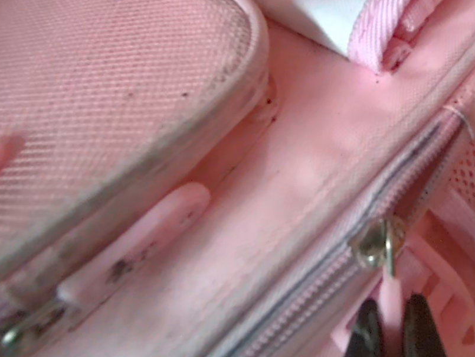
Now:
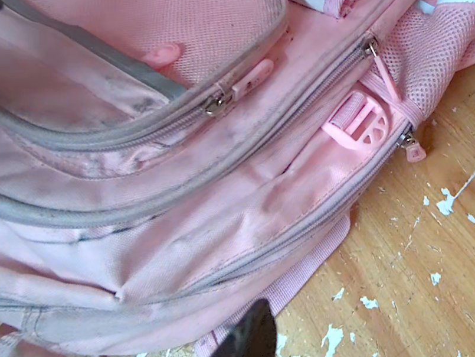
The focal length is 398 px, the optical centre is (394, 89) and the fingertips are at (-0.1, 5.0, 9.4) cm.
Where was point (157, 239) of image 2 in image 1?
out of view
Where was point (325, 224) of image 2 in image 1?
out of view
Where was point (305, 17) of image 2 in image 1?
[315, 67]
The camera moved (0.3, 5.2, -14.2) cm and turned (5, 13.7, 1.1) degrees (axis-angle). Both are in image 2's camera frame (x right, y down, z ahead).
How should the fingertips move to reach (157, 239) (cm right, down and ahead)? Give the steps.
Match in image 1: out of view, so can't triangulate
Depth ~ 19.7 cm
Right of the camera ~ -11.8 cm
Down from the camera ~ 7.0 cm
Offset = (right, down, depth) - fingertips = (-11.8, 7.0, 19.7) - (-0.1, 5.0, 9.4) = (-11.7, 2.0, 10.3) cm
Is that point where the fingertips would close? no
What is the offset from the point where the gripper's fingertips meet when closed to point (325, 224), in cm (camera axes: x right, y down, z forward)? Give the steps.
Match in image 1: out of view, so can't triangulate
Depth ~ 23.4 cm
Right of the camera ~ -4.0 cm
Down from the camera ~ 7.4 cm
Offset = (right, down, depth) - fingertips = (-4.0, 7.4, 23.4) - (-0.1, 5.0, 9.4) = (-3.9, 2.4, 14.0) cm
Is that point where the fingertips would close? no
